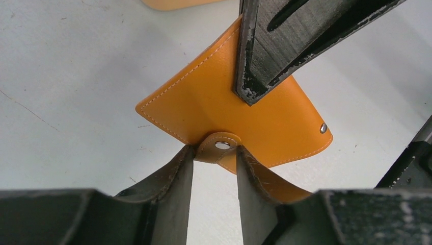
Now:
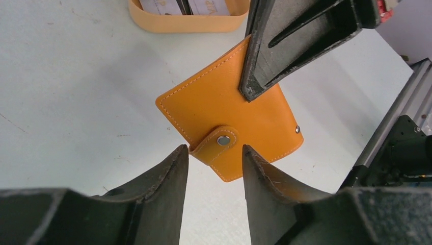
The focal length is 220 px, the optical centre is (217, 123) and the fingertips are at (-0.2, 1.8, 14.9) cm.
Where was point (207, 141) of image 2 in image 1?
[204, 146]
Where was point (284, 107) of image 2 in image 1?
[303, 103]
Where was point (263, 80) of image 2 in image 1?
[266, 77]
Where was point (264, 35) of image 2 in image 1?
[260, 14]
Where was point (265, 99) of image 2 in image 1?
[273, 98]
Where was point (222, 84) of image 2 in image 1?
[210, 86]
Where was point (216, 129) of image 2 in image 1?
[210, 135]
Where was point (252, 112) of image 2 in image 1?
[256, 115]
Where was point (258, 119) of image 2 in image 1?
[265, 122]
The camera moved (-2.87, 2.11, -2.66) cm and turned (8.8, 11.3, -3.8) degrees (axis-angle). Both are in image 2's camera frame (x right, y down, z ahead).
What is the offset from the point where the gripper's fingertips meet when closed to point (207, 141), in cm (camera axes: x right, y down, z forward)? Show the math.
Same point in image 1: (204, 146)
Lens distortion: small
Without the rotation = (204, 146) rotated by (-8.8, -11.3, 3.8) degrees = (155, 180)
Parallax in x = 155 - 207 = -52 px
Pixels from centre = 155 - 217 = -62 px
Depth = (focal length * move right - pixels from centre * move ahead) / parallax = (220 * (-2.87) - (-62) * (-2.66)) / (-52) = (-631.4 - 164.92) / (-52) = -796.32 / (-52) = 15.3 cm
Right of the camera = (x - centre x) * depth / focal length = (207 - 217) * 15.3 / 220 = -0.7 cm
Down from the camera = (y - centre y) * depth / focal length = (141 - 123) * 15.3 / 220 = 1.3 cm
From the fingertips = (right, down, depth) - fingertips = (-0.7, 1.3, 15.3) - (-0.2, 1.8, 14.9) = (-0.5, -0.5, 0.4) cm
Would the fingertips close on that exact spot? maybe
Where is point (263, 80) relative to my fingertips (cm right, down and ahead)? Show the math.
Same point in image 1: (266, 77)
Lens distortion: small
Without the rotation = (266, 77) rotated by (-8.8, -11.3, 3.8) degrees = (223, 114)
Parallax in x = 223 - 263 = -40 px
Pixels from centre = 223 - 217 = 6 px
Depth = (focal length * move right - pixels from centre * move ahead) / parallax = (220 * (-2.87) - 6 * (-2.66)) / (-40) = (-631.4 - (-15.96)) / (-40) = -615.44 / (-40) = 15.4 cm
Right of the camera = (x - centre x) * depth / focal length = (263 - 217) * 15.4 / 220 = 3.2 cm
Down from the camera = (y - centre y) * depth / focal length = (80 - 123) * 15.4 / 220 = -3.0 cm
From the fingertips = (right, down, depth) - fingertips = (3.2, -3.0, 15.4) - (-0.2, 1.8, 14.9) = (3.4, -4.8, 0.5) cm
Would the fingertips close on that exact spot? no
